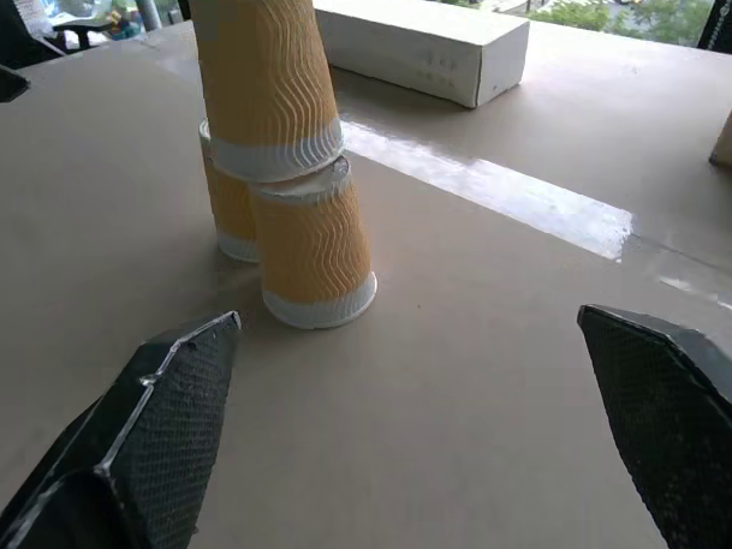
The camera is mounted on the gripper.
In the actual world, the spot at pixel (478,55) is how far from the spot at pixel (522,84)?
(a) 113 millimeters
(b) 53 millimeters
a
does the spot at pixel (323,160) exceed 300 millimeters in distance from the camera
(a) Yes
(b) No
b
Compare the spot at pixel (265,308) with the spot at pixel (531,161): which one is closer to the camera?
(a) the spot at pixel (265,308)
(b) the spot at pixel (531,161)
a
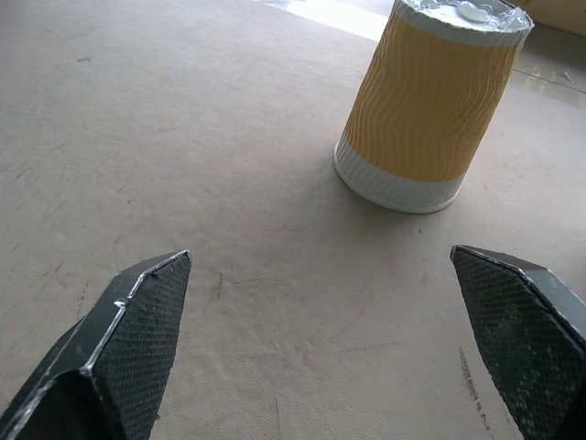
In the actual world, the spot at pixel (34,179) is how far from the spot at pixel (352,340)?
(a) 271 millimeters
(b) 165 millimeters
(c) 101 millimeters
b
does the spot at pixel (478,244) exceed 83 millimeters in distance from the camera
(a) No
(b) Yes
b
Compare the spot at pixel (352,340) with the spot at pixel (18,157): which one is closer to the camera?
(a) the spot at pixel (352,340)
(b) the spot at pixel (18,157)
a
